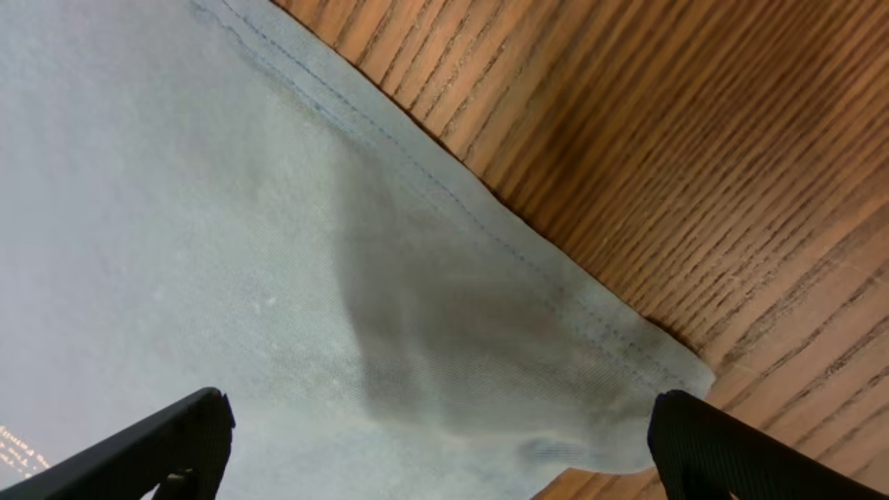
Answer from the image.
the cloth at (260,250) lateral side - left
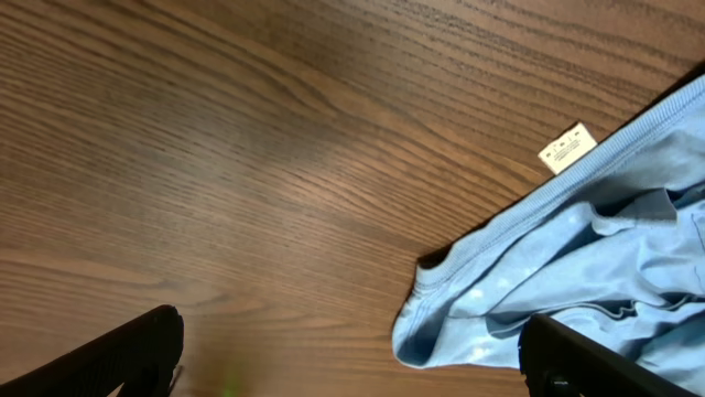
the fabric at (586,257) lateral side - right
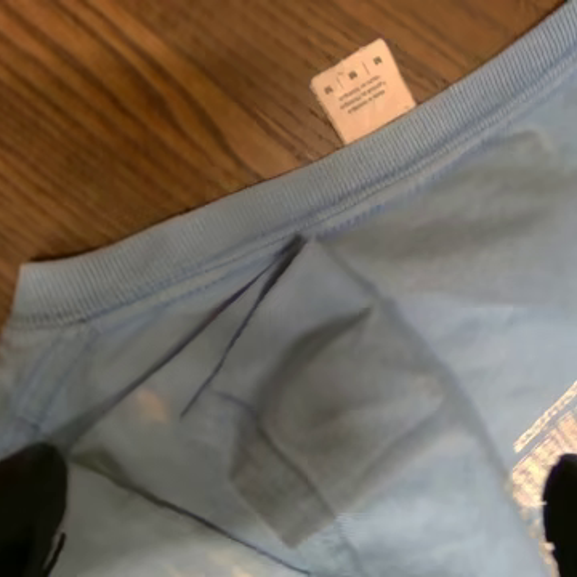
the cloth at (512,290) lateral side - right
